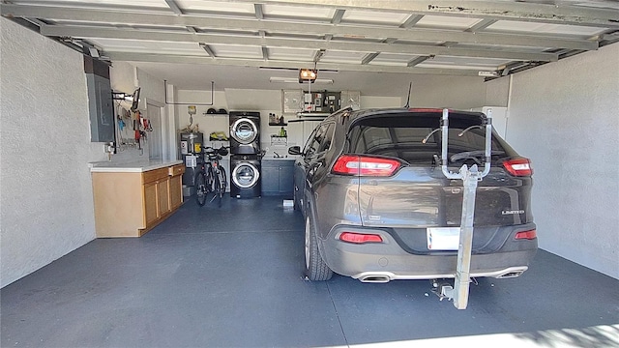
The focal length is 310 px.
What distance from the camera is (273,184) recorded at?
23.8 ft

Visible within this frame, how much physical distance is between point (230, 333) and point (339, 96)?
19.9 feet

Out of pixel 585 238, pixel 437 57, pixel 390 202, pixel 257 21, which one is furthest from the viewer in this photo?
pixel 437 57

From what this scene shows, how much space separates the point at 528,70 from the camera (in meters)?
4.10

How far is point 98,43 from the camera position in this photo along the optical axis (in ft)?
12.0

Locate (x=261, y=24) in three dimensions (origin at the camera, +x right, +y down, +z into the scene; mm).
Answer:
(-434, -1356, 2807)

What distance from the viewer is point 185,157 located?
23.9ft

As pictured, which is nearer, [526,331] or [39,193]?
[526,331]

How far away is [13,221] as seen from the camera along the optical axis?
108 inches

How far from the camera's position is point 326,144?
2795mm

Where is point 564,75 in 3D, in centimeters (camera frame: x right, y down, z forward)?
(297, -114, 361)

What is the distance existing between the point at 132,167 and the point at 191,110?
3980mm

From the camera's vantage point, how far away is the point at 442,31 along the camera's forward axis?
2.98 metres

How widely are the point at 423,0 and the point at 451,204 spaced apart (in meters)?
1.47

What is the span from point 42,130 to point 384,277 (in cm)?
352

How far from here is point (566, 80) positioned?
358cm

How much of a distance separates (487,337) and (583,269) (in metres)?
2.08

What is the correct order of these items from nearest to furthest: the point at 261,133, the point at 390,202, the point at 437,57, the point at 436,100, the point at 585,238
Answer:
the point at 390,202 < the point at 585,238 < the point at 437,57 < the point at 436,100 < the point at 261,133

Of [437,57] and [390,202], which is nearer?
[390,202]

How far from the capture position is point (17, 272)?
283cm

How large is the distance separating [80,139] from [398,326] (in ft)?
13.1

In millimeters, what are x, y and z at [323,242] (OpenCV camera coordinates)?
(100, 488, 2213)
